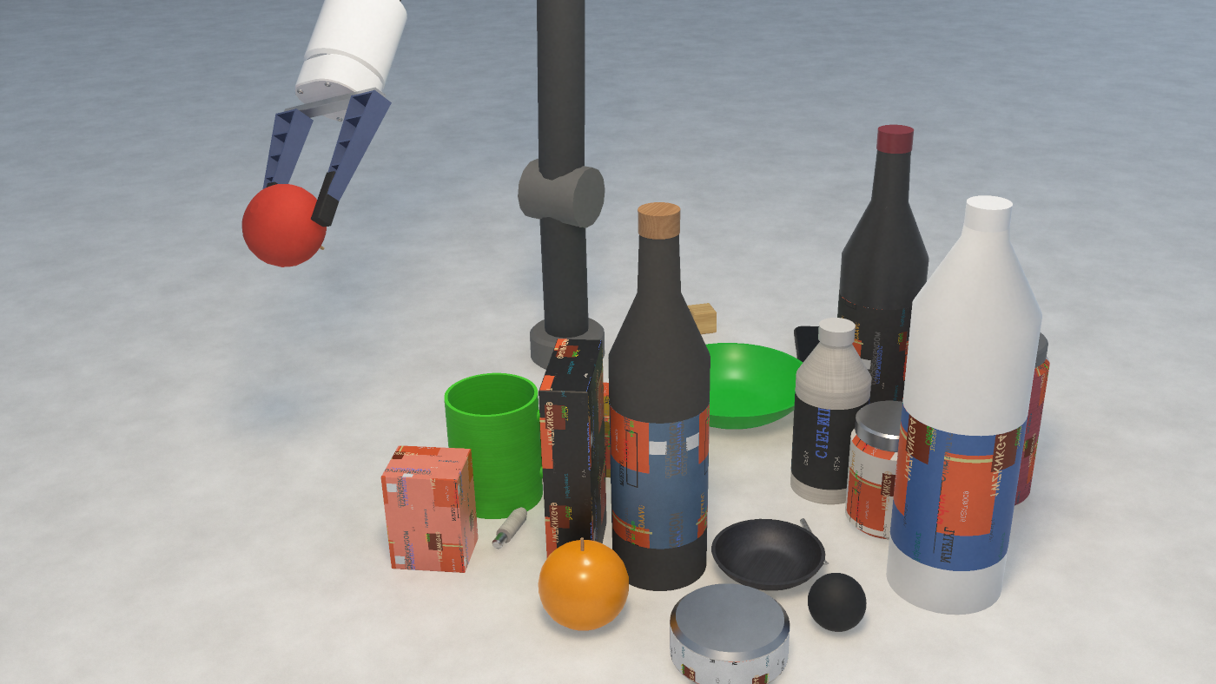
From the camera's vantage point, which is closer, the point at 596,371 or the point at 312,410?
the point at 596,371

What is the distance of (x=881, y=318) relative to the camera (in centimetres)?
104.7

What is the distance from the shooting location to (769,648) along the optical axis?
81.8 cm

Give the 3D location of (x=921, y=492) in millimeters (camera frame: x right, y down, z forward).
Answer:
(228, 110, 869)

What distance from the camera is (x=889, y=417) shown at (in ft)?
3.187

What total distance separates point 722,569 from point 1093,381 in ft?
1.760

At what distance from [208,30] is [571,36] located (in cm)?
227.5

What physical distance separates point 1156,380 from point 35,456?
112.3 centimetres

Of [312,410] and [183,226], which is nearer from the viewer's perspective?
[312,410]

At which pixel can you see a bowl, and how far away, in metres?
(768,554), 0.966 metres

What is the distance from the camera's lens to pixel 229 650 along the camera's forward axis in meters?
0.877

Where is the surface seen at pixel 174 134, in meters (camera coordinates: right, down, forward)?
(-0.799, -0.383, 2.193)

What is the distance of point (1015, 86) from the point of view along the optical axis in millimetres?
2398

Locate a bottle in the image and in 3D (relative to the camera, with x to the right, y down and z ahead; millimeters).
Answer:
(963, 419), at (247, 54, 829)

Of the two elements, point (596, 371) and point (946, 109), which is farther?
point (946, 109)

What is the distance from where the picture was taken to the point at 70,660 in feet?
2.858

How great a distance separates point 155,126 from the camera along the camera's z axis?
7.372 feet

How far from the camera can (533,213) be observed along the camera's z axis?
1227 mm

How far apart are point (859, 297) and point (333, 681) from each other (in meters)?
0.542
